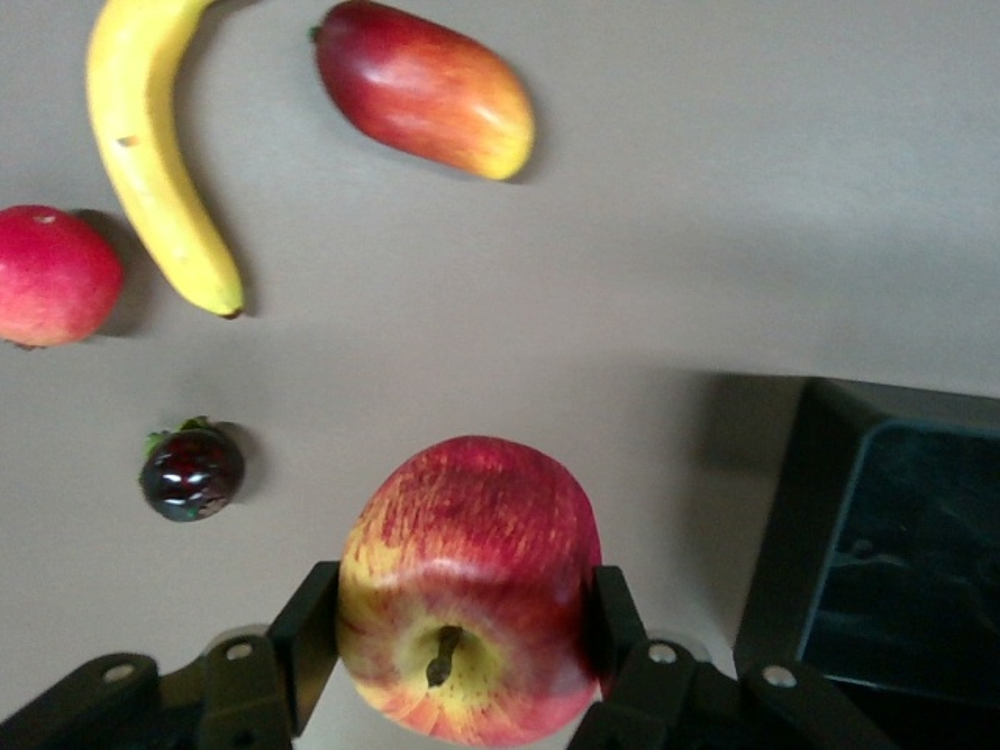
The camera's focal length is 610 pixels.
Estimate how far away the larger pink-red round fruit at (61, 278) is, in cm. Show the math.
Real size ≈ 7.5 cm
Opposite edges: (61, 211), (61, 342)
Size in the image = 342 - 211 = 131 px
Distance = focal length · real size / size in the image = 610 · 7.5 / 131 = 34.9 cm
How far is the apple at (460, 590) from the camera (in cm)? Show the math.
Real size ≈ 5.7 cm
Opposite edges: (339, 586), (587, 595)
Size in the image = √((587 - 339)² + (595 - 586)²) = 248 px
Distance = focal length · real size / size in the image = 610 · 5.7 / 248 = 14.0 cm
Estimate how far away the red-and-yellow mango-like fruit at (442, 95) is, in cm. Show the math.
Real size ≈ 11.5 cm
Opposite edges: (316, 49), (533, 128)
Size in the image = √((533 - 316)² + (128 - 49)²) = 231 px
Distance = focal length · real size / size in the image = 610 · 11.5 / 231 = 30.4 cm
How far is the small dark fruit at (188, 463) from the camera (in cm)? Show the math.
Real size ≈ 5.8 cm
Opposite edges: (176, 431), (208, 516)
Size in the image = √((208 - 176)² + (516 - 431)²) = 91 px
Distance = focal length · real size / size in the image = 610 · 5.8 / 91 = 38.9 cm
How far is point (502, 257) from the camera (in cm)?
36.8
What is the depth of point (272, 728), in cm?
8.5
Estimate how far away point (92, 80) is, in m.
0.318
